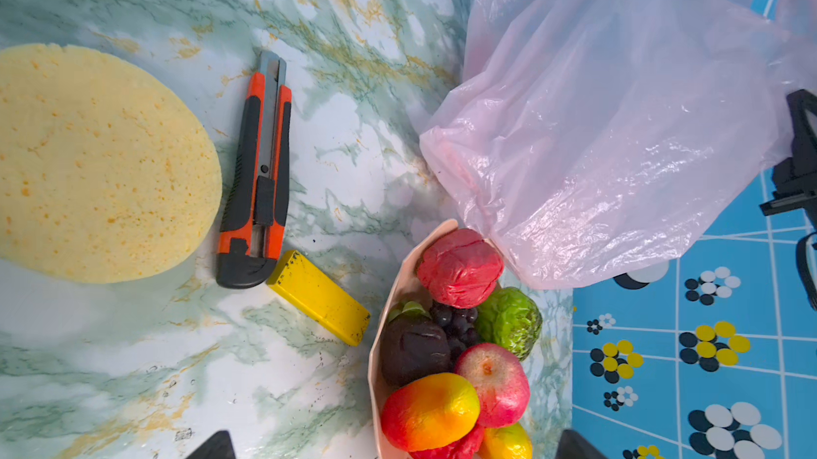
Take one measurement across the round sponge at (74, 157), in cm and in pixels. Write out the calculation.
Physical size ≈ 9.9 cm
Edge pixels: (36, 270), (110, 55)
Size in pixels = sqrt((110 - 36)^2 + (270 - 55)^2) = 227 px
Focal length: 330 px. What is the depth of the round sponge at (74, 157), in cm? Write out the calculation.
Depth = focal length * physical size / size in pixels = 330 * 9.9 / 227 = 14.4 cm
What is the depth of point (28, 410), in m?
0.156
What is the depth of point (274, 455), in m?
0.239
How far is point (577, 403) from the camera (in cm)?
75.2
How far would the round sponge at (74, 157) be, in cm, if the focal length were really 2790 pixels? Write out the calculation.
Depth = focal length * physical size / size in pixels = 2790 * 9.9 / 227 = 121.7 cm
